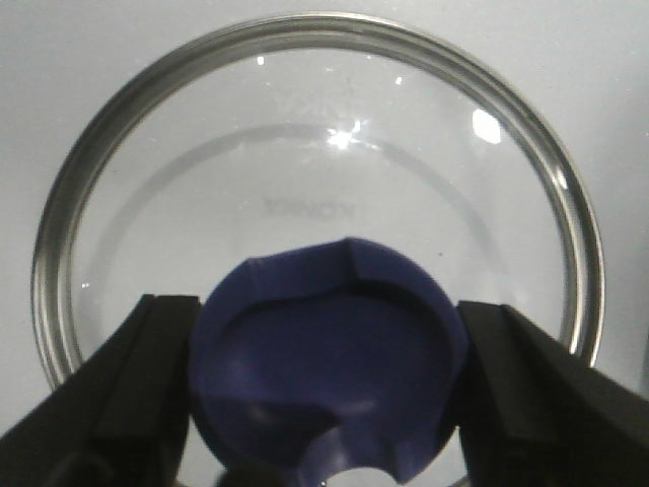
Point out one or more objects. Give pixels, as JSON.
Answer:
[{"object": "glass lid", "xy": [304, 152]}]

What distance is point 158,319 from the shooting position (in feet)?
0.32

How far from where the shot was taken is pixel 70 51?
0.18m

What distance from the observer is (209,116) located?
0.19m

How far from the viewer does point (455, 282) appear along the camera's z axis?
7.66 inches

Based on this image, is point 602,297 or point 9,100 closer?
point 602,297

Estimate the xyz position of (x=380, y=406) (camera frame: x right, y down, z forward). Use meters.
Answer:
(0.010, 0.034, 0.092)

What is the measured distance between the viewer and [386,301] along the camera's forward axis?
0.09m

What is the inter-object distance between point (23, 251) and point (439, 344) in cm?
16.5

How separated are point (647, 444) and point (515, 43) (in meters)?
0.16

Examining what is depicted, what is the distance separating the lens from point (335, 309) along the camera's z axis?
9.1 cm

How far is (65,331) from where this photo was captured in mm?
149

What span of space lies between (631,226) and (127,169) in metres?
0.20

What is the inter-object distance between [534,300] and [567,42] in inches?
3.90

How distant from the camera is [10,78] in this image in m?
0.18

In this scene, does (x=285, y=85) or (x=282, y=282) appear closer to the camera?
(x=282, y=282)

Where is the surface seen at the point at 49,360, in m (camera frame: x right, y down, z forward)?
(-0.081, 0.041, 0.146)

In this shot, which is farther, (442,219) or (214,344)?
(442,219)
